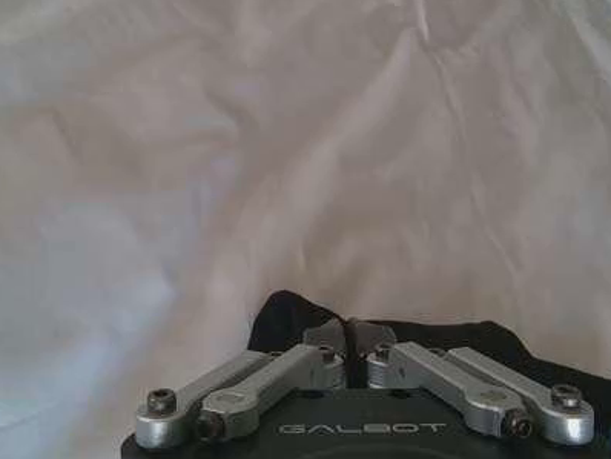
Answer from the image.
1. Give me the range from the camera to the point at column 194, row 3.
about 0.443 m
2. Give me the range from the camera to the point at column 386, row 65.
about 0.533 m
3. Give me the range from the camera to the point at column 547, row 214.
about 0.505 m
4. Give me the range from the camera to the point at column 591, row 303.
about 0.452 m
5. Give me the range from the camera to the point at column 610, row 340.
about 0.435 m
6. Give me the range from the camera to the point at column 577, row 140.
about 0.638 m
